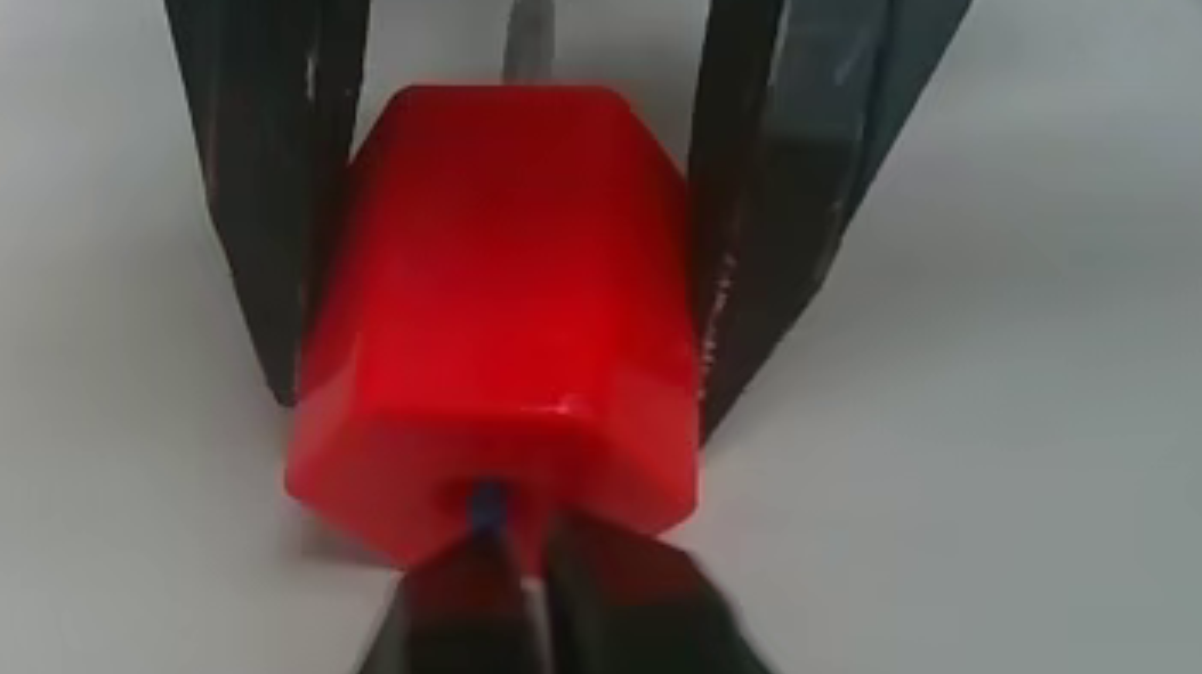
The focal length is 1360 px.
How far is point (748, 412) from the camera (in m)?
0.116
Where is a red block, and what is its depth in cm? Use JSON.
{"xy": [494, 354], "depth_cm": 9.1}
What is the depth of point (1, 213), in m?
0.137
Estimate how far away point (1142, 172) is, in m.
0.127
